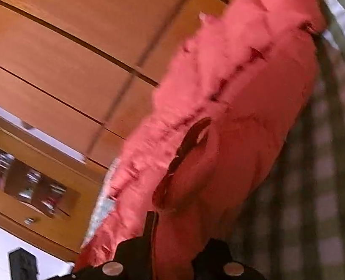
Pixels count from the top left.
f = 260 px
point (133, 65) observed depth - 32.7 inches.
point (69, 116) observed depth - 44.2 inches.
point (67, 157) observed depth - 101.0 inches.
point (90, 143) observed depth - 49.3 inches.
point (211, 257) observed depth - 3.4 inches.
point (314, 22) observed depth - 8.3 inches.
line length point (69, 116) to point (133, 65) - 18.5 inches.
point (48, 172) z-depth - 97.4 inches.
